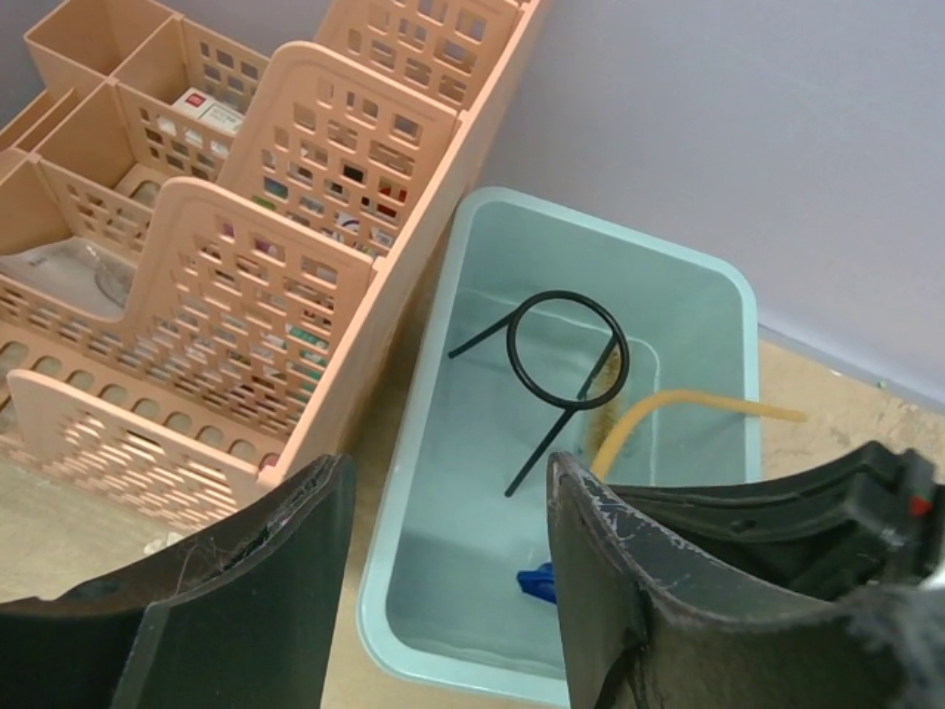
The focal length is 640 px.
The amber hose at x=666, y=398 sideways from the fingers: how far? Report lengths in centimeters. 13.6 to the right
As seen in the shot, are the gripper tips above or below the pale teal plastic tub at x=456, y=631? above
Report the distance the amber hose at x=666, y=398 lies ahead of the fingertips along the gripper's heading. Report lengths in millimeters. 196
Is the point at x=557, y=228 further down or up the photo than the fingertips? up
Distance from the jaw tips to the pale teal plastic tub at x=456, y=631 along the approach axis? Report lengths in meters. 0.073
